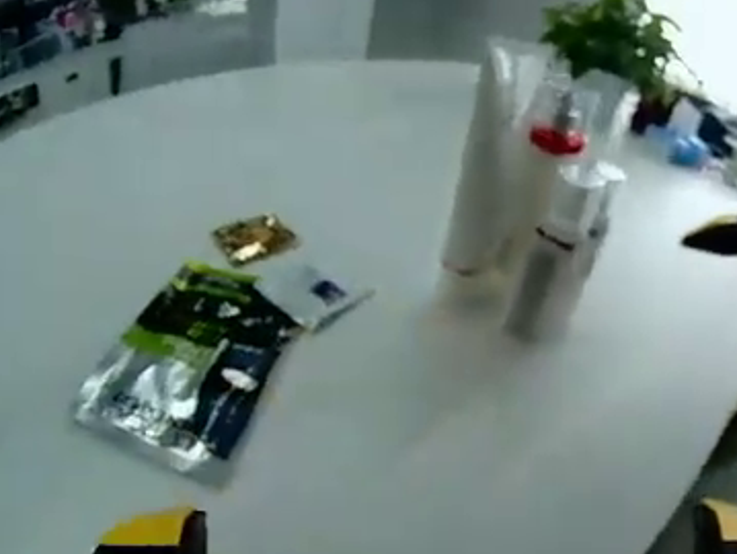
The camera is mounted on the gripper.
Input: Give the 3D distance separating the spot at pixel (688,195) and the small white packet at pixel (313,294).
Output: 66.8 cm
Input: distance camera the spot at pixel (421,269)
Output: 34.3 cm
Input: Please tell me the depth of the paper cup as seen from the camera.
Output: not in frame
